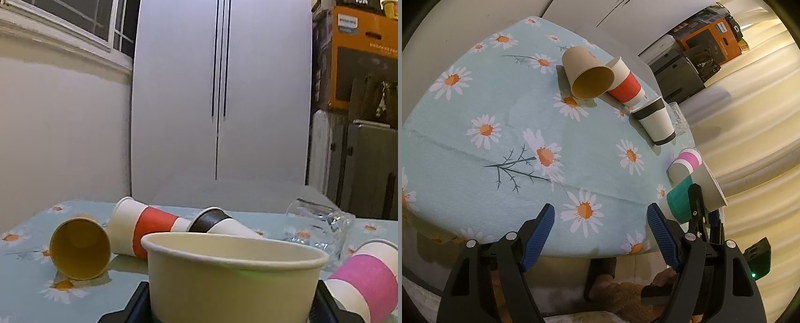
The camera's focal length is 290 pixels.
Operator: Please tell me the depth of pixel (141,28) as seen from the camera. (Unit: meters) Format: JSON
Robot: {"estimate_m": 1.6}
Operator: How far is pixel (78,108) from me, looking through this camera, in meters? Format: JSON
Robot: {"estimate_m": 1.2}
Operator: What is the distance between the camera and pixel (132,190), in meters? Format: JSON
Robot: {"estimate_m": 1.7}
Operator: the depth at pixel (81,170), in meters? Format: JSON
Robot: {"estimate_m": 1.2}
